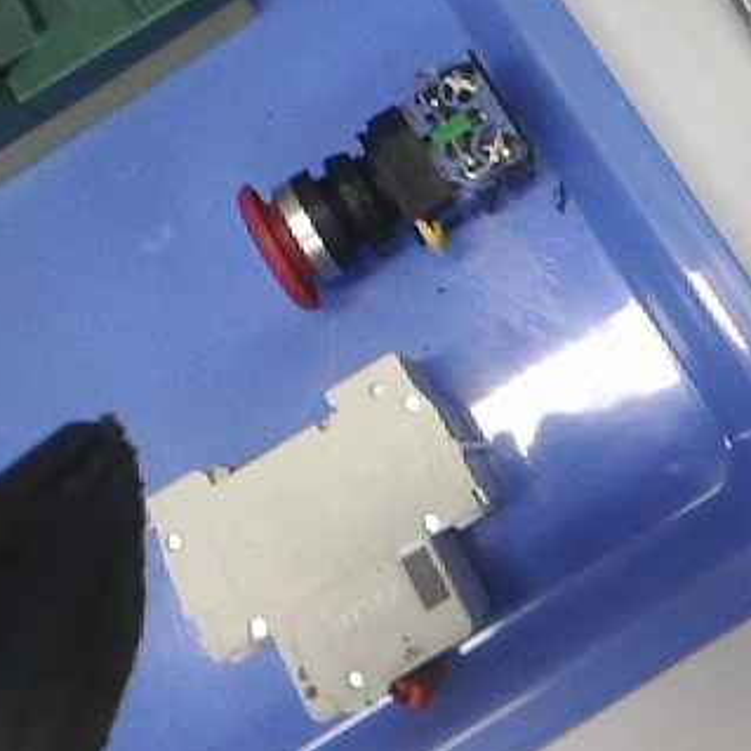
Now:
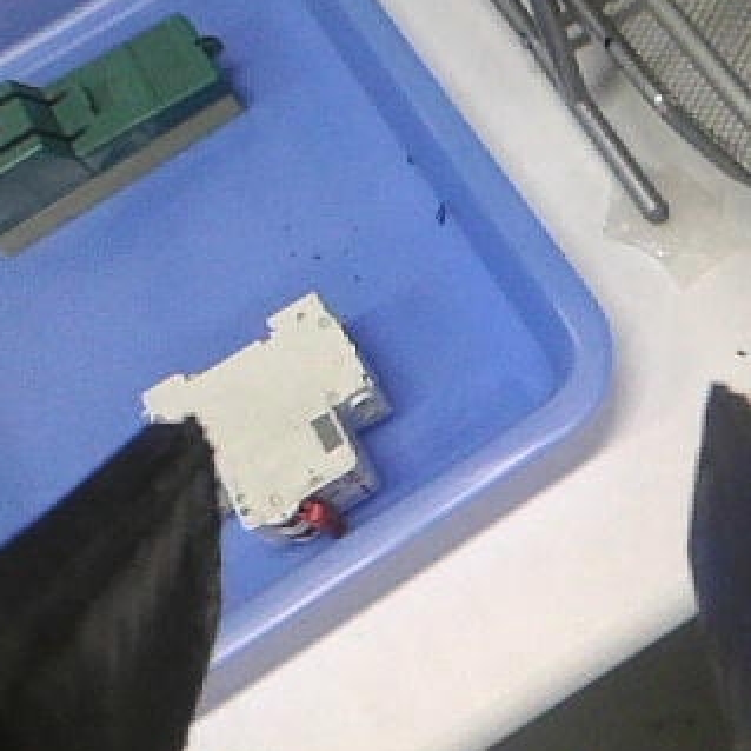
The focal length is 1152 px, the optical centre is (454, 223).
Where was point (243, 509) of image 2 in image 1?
[308, 690]
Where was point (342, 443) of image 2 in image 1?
[448, 597]
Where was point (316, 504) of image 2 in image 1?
[413, 685]
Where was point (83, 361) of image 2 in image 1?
[50, 392]
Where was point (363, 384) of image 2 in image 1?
[474, 503]
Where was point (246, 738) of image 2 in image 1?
out of view
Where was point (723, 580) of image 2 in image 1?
on the gripper
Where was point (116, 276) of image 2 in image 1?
[88, 266]
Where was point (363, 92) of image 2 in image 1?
out of view
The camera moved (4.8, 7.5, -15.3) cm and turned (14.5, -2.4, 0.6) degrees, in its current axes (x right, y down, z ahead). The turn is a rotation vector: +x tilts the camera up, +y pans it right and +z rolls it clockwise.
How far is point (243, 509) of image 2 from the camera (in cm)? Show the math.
In image 1: (308, 690)
Lens distortion: small
Corrected for the turn = (308, 690) rotated by (-14.5, 2.4, -0.6) degrees = (346, 1076)
Parallax in y = 1076 - 509 = 567 px
Pixels from centre = 1076 - 223 = 853 px
Depth = (focal length * move down - pixels from centre * move ahead) / parallax = (1152 * 7.5 - 853 * (-15.3)) / 567 = (8640 - (-13050.9)) / 567 = 21690.9 / 567 = 38.3 cm
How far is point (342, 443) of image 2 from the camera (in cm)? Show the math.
In image 1: (448, 597)
Lens distortion: small
Corrected for the turn = (448, 597) rotated by (-14.5, 2.4, -0.6) degrees = (505, 957)
Parallax in y = 957 - 443 = 514 px
Pixels from centre = 957 - 223 = 734 px
Depth = (focal length * move down - pixels from centre * move ahead) / parallax = (1152 * 7.5 - 734 * (-15.3)) / 514 = (8640 - (-11230.2)) / 514 = 19870.2 / 514 = 38.7 cm
